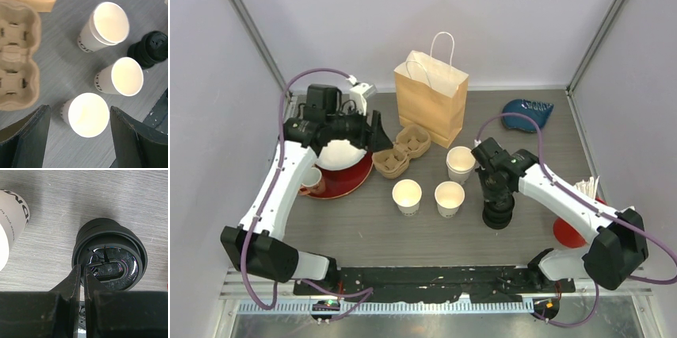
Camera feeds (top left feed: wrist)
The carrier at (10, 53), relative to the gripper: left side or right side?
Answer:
left
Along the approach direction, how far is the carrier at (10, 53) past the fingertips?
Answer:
16.4 centimeters
